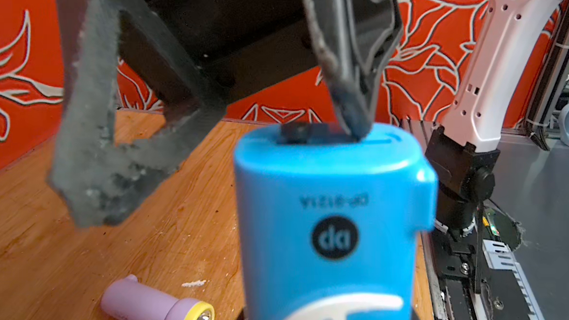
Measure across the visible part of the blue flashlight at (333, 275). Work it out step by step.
Physical size ≈ 3.3 cm
Edge pixels: (244, 277), (413, 275)
Size in pixels = sqrt((413 - 244)^2 + (277 - 275)^2) = 169 px
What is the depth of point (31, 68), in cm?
62.5
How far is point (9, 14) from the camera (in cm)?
57.8
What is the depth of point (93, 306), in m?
0.376
